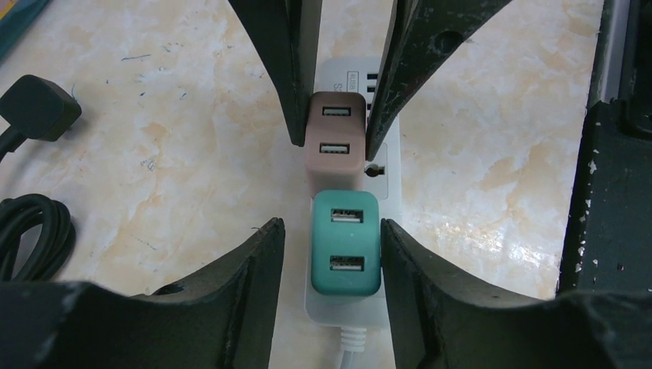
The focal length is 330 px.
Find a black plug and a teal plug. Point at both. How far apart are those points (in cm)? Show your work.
Black plug: pixel (39, 109), depth: about 21.3 cm
Teal plug: pixel (345, 273), depth: about 11.8 cm
Offset across the image: about 21.1 cm
Depth offset = 21.3 - 11.8 = 9.5 cm
Straight-line distance = sqrt(offset across the image^2 + depth offset^2) = sqrt(21.1^2 + 9.5^2) = 23.1 cm
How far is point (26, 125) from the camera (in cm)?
21.3
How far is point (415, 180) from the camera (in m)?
0.210
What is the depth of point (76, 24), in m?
0.286
